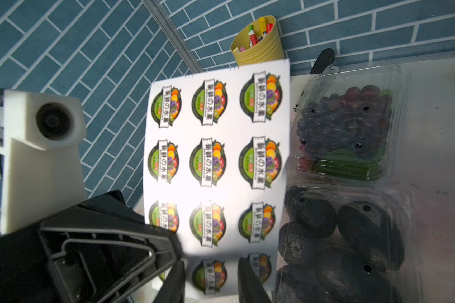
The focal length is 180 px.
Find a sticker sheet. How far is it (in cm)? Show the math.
Pixel: (217, 146)
Opposite edges: (143, 176), (285, 180)
Span in the image = sqrt((285 - 143)^2 + (180 - 176)^2) = 142 px
Physical span ≈ 7.3 cm
Depth = focal length * physical span / span in the image = 180 * 7.3 / 142 = 9.3 cm
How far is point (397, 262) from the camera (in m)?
0.201
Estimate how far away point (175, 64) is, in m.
0.694
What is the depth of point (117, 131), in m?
0.602
